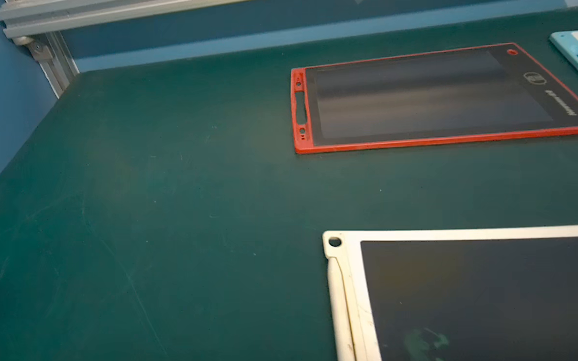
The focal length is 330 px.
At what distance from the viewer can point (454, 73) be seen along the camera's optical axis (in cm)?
34.9

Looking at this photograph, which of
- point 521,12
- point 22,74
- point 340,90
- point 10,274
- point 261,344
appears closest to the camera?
point 261,344

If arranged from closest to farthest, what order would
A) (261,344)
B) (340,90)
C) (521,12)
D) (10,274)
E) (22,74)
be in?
(261,344)
(10,274)
(340,90)
(22,74)
(521,12)

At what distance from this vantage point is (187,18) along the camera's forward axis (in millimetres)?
412

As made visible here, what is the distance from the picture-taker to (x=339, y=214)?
22.9 centimetres

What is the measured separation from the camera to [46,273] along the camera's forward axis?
201 mm

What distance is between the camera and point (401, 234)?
0.706ft

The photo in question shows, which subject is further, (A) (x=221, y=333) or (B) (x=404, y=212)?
(B) (x=404, y=212)

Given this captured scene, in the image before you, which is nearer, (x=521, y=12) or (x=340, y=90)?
(x=340, y=90)

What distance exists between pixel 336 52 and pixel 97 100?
0.285 m

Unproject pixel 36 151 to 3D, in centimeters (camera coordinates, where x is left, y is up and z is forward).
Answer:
(26.3, 2.9, 30.5)

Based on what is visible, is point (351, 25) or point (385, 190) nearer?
point (385, 190)

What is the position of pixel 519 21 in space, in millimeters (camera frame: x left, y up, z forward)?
(-243, 159, 425)

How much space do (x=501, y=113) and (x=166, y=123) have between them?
291mm

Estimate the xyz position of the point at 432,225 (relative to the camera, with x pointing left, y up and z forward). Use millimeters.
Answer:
(-87, -28, 221)

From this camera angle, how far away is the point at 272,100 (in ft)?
1.113

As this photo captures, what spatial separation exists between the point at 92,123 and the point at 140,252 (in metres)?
0.196

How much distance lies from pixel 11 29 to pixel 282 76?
12.84 inches

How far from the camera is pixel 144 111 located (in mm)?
342

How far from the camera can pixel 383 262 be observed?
0.201 metres

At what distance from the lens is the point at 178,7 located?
37.4 centimetres

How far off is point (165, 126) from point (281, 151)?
5.00 inches

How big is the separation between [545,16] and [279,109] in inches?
12.43
